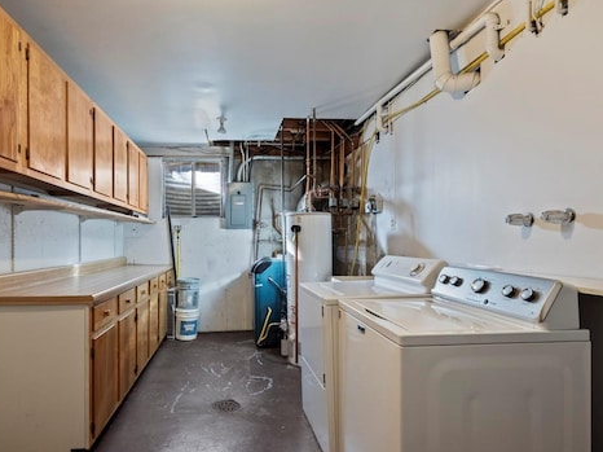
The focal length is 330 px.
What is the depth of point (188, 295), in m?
3.994
